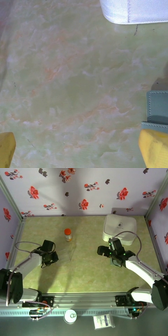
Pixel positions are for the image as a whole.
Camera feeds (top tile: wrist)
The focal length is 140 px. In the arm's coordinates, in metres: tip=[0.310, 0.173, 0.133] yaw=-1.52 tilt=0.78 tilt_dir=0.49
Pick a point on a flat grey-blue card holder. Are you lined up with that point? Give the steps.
Flat grey-blue card holder: at (167, 106)
Going straight down, the gripper lands at: (108, 127)
Gap right in the picture ≈ 0.076 m
Gap up in the picture ≈ 0.024 m
Picture right, in the arm's axes = (cos(yaw), sin(yaw)) = (cos(-1.52), sin(-1.52)) = (0.051, -0.999)
Picture up, in the arm's axes = (-sin(yaw), cos(yaw)) = (0.999, 0.051)
Move = gap right × picture right + gap up × picture up = 0.076 × (0.051, -0.999) + 0.024 × (0.999, 0.051) = (0.028, -0.075) m
Target = tip + move = (0.310, 0.173) + (0.028, -0.075) = (0.338, 0.098) m
Distance to move = √(0.028² + (-0.075)²) = 0.080 m
Lined up (within 0.02 m)? 0.080 ≥ 0.02, so no
